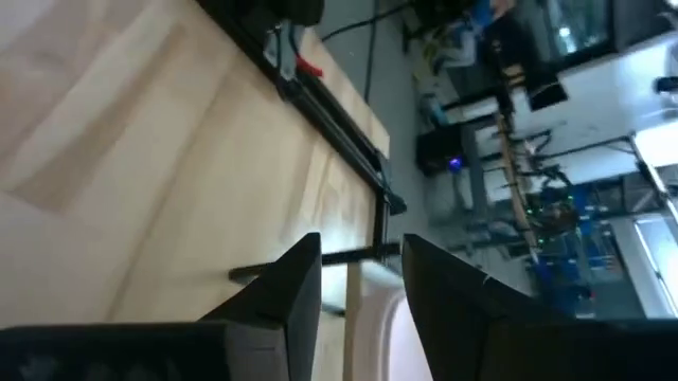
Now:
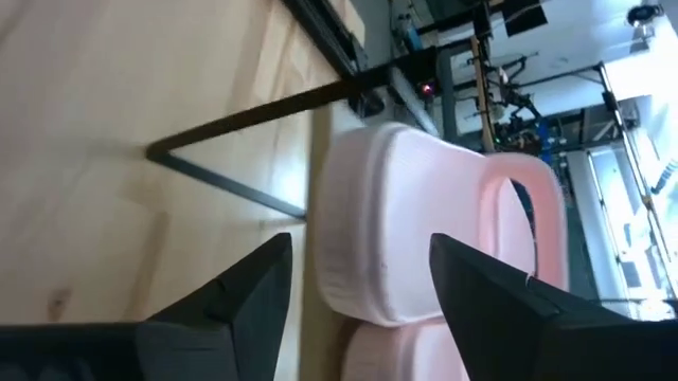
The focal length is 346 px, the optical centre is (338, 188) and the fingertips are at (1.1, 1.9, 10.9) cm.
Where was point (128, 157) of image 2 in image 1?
[217, 278]
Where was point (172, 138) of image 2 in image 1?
[247, 267]
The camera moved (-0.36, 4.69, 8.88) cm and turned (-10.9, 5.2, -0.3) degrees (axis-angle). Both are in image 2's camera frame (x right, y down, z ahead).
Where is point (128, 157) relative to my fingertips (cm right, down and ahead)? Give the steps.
Match in image 1: (217, 278)
Lens distortion: small
Without the rotation = (217, 278) rotated by (10.9, -5.2, 0.3) degrees = (185, 211)
Parallax in x = 185 - 128 = 57 px
Pixels from centre = 185 - 338 = -153 px
Depth = (focal length · move right - pixels from centre · move ahead) / parallax = (346 · (-0.36) - (-153) · 8.88) / 57 = (-124.56 - (-1358.64)) / 57 = 1234.08 / 57 = 21.7 cm
Right of the camera = (x - centre x) · depth / focal length = (128 - 338) · 21.7 / 346 = -13.2 cm
Down from the camera = (y - centre y) · depth / focal length = (157 - 188) · 21.7 / 346 = -1.9 cm
Offset = (right, down, depth) - fingertips = (-13.2, -1.9, 21.7) - (1.1, 1.9, 10.9) = (-14.3, -3.8, 10.8) cm
Would the fingertips close on that exact spot? no
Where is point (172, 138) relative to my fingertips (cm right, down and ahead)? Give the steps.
Match in image 1: (247, 267)
Lens distortion: small
Without the rotation = (247, 267) rotated by (10.9, -5.2, 0.3) degrees = (215, 201)
Parallax in y = 201 - 138 = 63 px
Pixels from centre = 201 - 188 = 13 px
Depth = (focal length · move down - pixels from centre · move ahead) / parallax = (346 · 4.69 - 13 · 8.88) / 63 = (1622.74 - 115.44) / 63 = 1507.3 / 63 = 23.9 cm
Right of the camera = (x - centre x) · depth / focal length = (172 - 338) · 23.9 / 346 = -11.5 cm
Down from the camera = (y - centre y) · depth / focal length = (138 - 188) · 23.9 / 346 = -3.5 cm
Offset = (right, down, depth) - fingertips = (-11.5, -3.5, 23.9) - (1.1, 1.9, 10.9) = (-12.6, -5.4, 13.0) cm
Would the fingertips close on that exact spot? no
